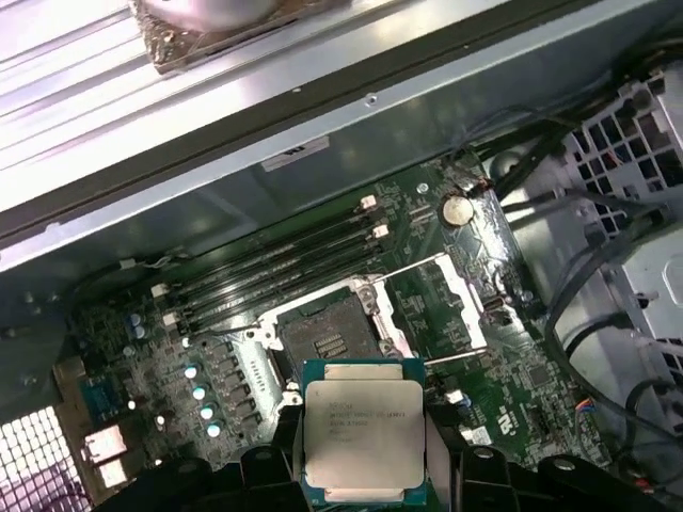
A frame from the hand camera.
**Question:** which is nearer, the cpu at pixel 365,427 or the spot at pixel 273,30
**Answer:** The cpu at pixel 365,427.

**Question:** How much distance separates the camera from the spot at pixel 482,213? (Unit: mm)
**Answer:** 288 mm.

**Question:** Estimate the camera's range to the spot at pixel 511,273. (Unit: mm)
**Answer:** 285 mm.

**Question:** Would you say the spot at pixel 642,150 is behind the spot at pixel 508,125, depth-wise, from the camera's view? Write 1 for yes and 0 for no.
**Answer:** 0

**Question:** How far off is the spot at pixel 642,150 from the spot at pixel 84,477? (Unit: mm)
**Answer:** 372 mm.

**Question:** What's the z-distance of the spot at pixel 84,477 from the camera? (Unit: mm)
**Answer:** 248 mm.

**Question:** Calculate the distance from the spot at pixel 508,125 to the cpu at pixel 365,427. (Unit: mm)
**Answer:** 232 mm.

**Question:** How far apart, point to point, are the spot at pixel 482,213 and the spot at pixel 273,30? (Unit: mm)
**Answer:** 208 mm.

